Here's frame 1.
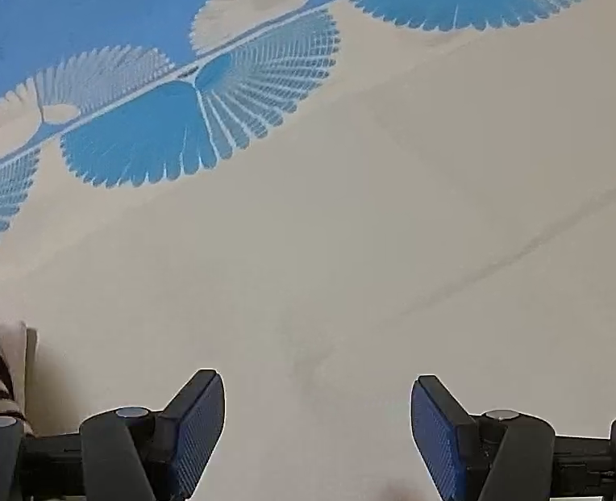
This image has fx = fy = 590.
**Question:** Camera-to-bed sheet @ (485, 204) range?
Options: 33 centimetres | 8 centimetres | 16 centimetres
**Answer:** 33 centimetres

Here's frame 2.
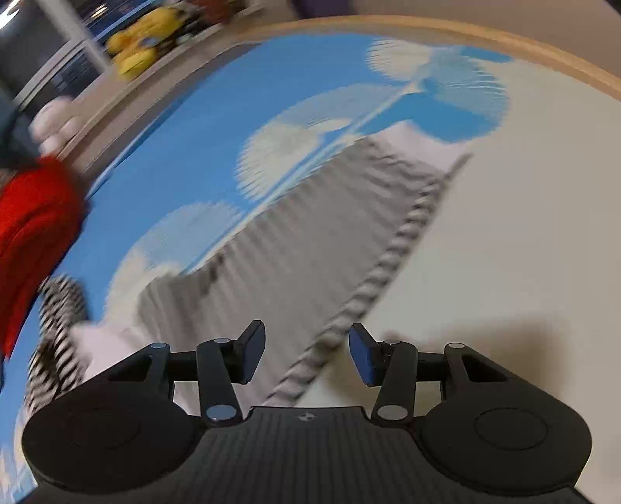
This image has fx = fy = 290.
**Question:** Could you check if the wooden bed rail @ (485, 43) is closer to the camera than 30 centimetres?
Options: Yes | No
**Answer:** No

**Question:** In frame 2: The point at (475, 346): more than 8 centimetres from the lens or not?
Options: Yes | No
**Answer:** Yes

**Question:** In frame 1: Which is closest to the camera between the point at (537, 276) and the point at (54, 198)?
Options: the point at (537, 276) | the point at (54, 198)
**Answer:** the point at (537, 276)

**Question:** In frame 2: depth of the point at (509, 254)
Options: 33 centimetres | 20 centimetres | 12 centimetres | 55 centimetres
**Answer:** 20 centimetres

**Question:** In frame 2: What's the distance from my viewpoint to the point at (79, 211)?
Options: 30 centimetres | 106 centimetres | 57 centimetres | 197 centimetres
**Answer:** 57 centimetres

